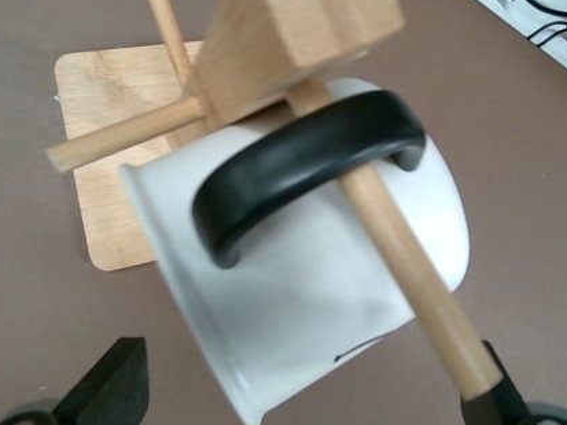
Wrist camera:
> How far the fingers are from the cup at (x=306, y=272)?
3.9 cm
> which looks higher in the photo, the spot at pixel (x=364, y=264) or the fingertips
the spot at pixel (x=364, y=264)
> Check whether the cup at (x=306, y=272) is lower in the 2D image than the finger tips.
no
